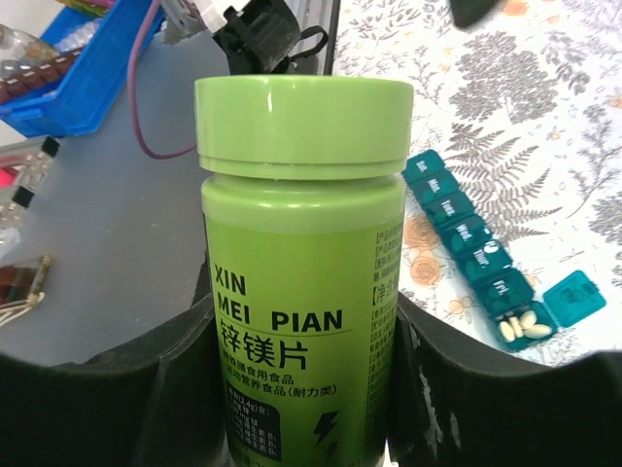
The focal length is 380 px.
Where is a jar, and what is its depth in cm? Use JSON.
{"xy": [302, 263], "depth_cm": 7.5}
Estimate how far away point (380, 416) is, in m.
0.103
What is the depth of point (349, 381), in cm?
8.9
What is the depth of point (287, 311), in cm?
7.9
